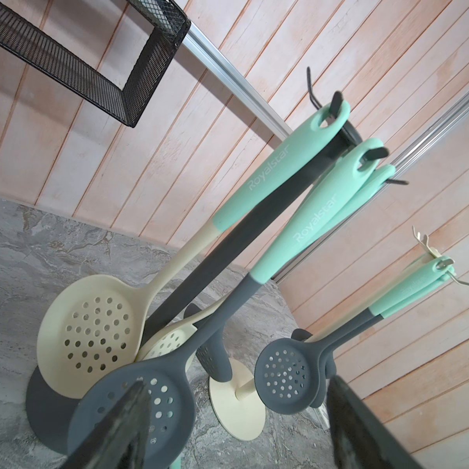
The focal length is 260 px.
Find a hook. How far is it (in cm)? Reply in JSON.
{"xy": [445, 264], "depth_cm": 31.7}
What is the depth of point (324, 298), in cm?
88.4
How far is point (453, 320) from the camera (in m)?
0.663
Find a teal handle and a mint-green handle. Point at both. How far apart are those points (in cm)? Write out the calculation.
Teal handle: at (348, 174), depth ≈ 15.2 cm
Mint-green handle: at (309, 137), depth ≈ 15.3 cm
Gap in the image plane ≈ 3.0 cm
Depth gap = 15.3 − 15.2 = 0.1 cm
Distance = √(gap in the image plane² + depth gap²) = √(3.0² + 0.1²) = 3.0 cm
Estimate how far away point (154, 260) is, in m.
0.582
